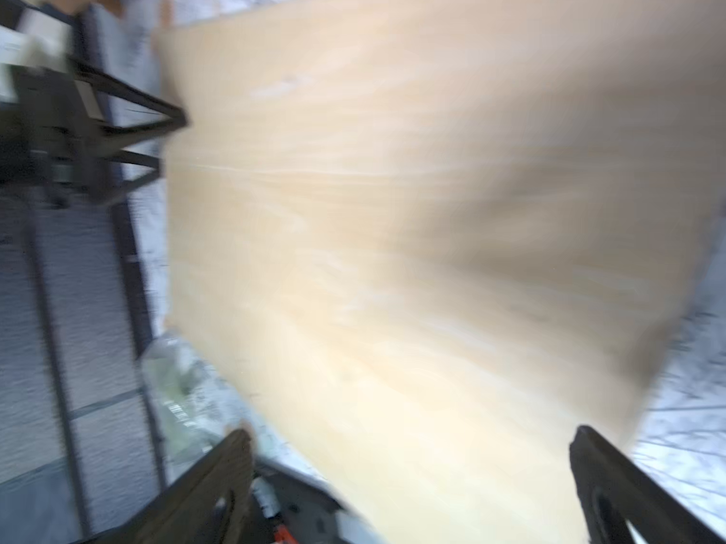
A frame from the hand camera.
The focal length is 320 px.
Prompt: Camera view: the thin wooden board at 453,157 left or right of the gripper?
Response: right

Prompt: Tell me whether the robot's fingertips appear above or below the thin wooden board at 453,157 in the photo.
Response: below

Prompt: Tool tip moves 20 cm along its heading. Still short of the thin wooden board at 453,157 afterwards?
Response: nope

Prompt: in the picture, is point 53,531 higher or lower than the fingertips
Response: lower

